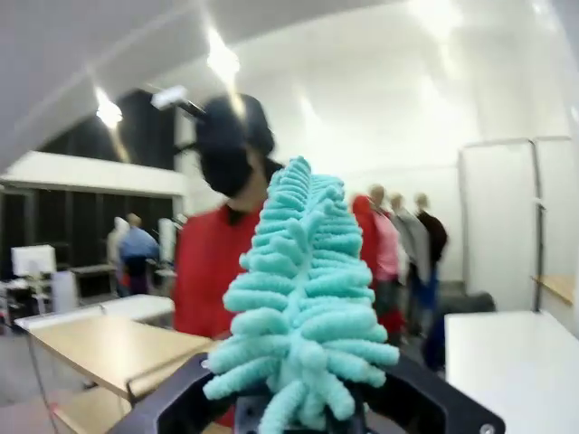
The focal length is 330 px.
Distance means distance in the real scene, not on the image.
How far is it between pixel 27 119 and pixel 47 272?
3.129 metres

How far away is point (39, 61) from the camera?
1.595m

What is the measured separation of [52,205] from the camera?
562.6cm

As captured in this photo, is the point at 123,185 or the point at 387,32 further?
the point at 123,185

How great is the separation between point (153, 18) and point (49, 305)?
4.997m

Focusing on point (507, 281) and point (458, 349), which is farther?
point (507, 281)

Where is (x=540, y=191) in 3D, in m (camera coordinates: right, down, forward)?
(2.596, -0.346, 2.664)

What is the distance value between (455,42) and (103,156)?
24.860 ft

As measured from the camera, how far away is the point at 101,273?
6.432m

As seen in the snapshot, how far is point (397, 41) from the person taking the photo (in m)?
5.100

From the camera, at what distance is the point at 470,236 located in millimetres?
3073

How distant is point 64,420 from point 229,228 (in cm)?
56.6

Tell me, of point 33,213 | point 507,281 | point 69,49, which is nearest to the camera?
point 69,49

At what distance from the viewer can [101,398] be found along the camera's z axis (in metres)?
0.562

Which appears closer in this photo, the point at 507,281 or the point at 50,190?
the point at 507,281

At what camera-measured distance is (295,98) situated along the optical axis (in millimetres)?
6082

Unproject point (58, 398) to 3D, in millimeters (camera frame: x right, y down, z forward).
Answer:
(-2126, 1595, 2139)

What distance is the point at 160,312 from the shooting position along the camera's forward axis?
6.587 feet

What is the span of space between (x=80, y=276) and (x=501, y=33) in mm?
9544

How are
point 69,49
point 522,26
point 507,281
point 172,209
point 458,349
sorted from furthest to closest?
point 172,209
point 522,26
point 507,281
point 69,49
point 458,349

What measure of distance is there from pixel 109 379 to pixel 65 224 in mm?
7307

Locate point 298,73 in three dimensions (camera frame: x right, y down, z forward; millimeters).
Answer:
(161, -2995, 6008)

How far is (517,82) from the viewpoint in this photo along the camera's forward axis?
13.832ft
